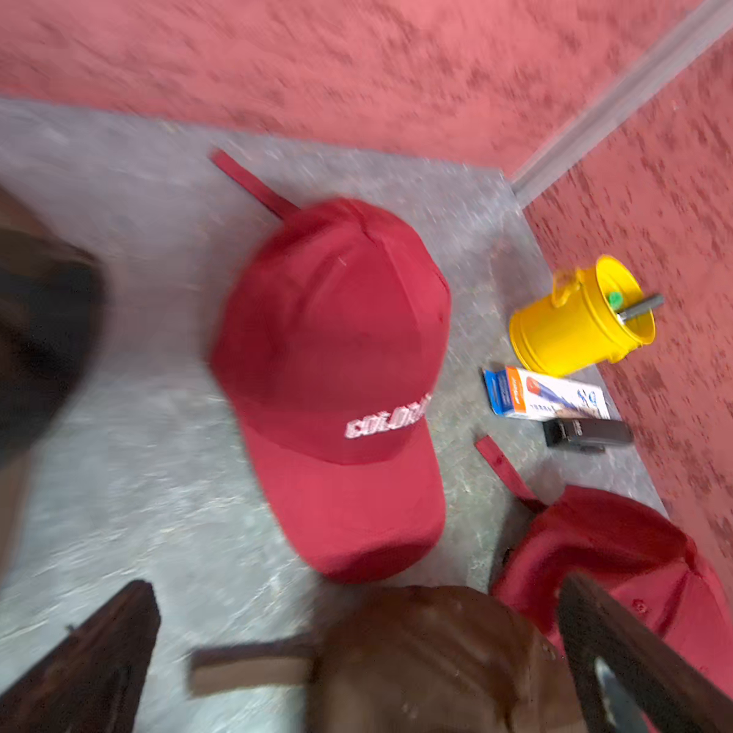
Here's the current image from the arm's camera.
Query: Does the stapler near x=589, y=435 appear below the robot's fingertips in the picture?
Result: no
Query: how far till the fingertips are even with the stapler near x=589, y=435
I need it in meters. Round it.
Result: 0.31 meters
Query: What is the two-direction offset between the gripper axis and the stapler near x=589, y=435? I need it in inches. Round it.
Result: 10 inches right, then 7 inches down
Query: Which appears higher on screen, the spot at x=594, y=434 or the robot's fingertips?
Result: the spot at x=594, y=434
